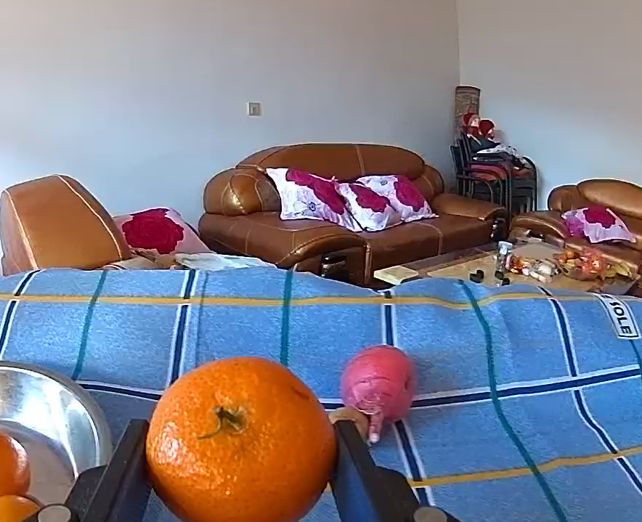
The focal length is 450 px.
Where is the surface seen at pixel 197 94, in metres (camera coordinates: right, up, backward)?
(-0.714, 1.036, -2.529)

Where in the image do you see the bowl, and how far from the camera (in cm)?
[81,426], 21.2 cm

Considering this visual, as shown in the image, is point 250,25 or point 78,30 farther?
point 250,25

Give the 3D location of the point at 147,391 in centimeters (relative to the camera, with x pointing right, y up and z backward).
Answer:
(-12.2, -9.2, -29.0)

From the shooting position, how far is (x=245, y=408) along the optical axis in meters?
0.094

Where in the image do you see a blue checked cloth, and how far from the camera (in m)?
(519, 502), 0.208 m

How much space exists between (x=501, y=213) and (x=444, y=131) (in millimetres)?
1210

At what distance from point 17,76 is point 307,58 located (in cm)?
196.0

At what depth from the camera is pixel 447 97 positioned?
418.2 cm

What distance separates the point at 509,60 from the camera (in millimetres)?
3858

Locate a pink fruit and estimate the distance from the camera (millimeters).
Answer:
[379, 382], 264 millimeters

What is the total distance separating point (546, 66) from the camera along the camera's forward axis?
11.768 feet

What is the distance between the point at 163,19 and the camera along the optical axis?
2274 millimetres

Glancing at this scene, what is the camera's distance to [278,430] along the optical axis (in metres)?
0.092

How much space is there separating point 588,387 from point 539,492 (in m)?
0.134

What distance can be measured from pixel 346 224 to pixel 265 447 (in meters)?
2.414

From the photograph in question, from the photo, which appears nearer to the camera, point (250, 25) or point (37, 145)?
point (37, 145)

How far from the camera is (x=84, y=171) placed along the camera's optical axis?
2.166m

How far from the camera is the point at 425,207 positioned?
10.091ft

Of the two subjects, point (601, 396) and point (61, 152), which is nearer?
point (601, 396)
